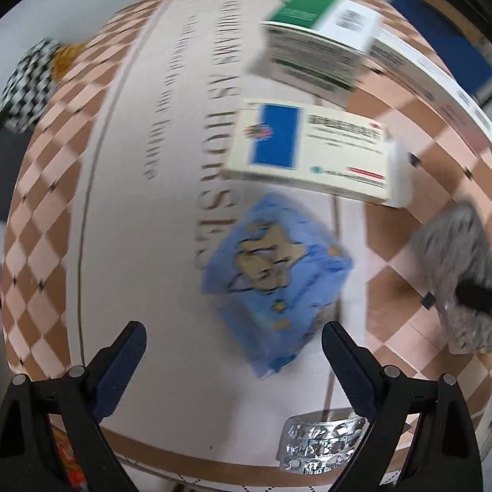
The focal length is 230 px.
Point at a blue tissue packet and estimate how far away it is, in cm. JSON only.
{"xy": [284, 294], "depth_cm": 14.4}
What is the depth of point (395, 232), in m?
0.14
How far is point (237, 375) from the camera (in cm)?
15.3
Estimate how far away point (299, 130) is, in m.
0.15
